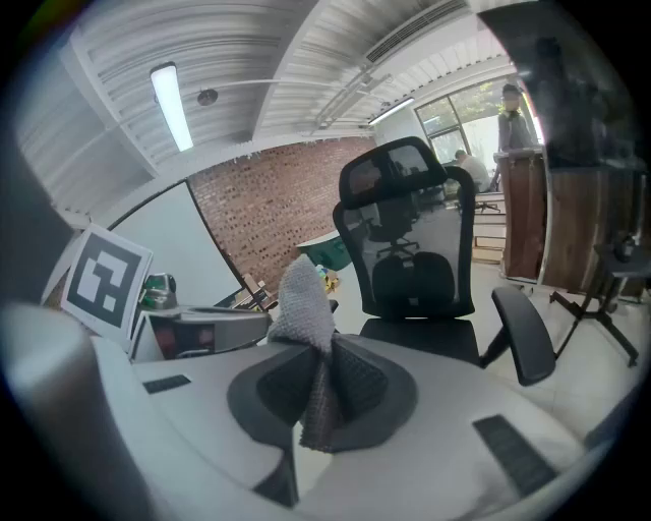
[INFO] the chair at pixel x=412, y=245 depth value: 0.5 metres
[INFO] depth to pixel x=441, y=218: 0.4 metres
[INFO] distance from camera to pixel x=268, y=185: 2.3 metres
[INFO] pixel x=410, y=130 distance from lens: 2.5 metres
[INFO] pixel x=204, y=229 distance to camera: 0.8 metres
